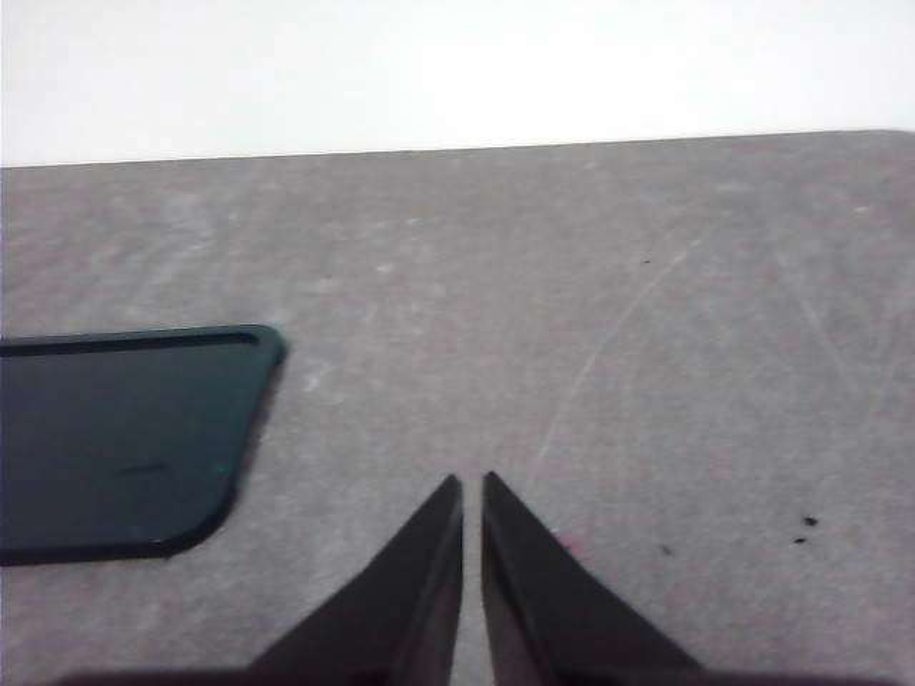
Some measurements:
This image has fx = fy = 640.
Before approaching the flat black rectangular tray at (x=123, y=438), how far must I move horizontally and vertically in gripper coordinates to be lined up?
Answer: Left: 16.7cm, down: 8.4cm.
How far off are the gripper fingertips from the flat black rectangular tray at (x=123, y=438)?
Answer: Approx. 25.3cm.
